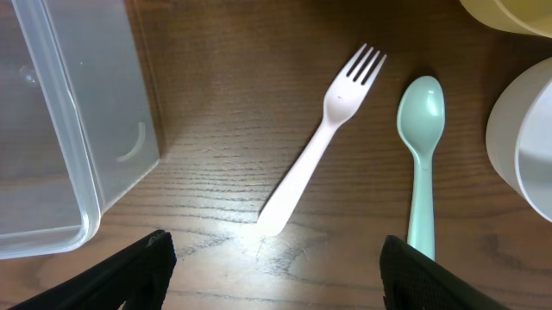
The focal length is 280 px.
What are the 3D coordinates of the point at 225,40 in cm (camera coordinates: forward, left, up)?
(19.7, 3.4, 8.0)

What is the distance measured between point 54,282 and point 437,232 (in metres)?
0.345

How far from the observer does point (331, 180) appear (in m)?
0.220

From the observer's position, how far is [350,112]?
20.1cm

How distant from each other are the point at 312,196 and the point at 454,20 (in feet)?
0.521

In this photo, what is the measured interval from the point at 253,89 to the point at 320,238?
134 millimetres

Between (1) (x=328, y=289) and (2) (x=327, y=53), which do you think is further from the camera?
(1) (x=328, y=289)

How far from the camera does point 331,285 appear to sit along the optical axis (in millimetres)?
246

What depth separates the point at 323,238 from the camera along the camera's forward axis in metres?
0.234

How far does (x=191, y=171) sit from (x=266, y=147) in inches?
2.52

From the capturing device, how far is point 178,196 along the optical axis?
23.1 cm

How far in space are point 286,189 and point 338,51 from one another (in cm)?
10.9

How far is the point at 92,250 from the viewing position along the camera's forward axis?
0.249 metres

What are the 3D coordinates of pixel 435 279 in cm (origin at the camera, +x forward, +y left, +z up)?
(6.4, -3.8, -2.9)

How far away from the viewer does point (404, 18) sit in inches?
7.38

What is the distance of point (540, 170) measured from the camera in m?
0.204

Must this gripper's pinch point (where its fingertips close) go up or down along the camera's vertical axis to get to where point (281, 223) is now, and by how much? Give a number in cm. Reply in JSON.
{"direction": "down", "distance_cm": 2.3}

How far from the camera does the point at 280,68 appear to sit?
20.0 centimetres

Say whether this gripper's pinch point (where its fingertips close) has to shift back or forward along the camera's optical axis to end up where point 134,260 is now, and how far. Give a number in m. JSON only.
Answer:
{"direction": "back", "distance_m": 0.021}

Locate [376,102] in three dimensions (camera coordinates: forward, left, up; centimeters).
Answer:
(20.3, -7.5, 3.7)

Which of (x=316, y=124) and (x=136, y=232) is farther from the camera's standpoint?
(x=136, y=232)

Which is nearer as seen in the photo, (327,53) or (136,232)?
(327,53)

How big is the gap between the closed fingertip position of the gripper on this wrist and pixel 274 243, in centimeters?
14.9

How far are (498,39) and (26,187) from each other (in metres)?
0.380

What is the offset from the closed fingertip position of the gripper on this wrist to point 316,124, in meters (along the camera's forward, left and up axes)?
(0.115, -0.033, 0.057)
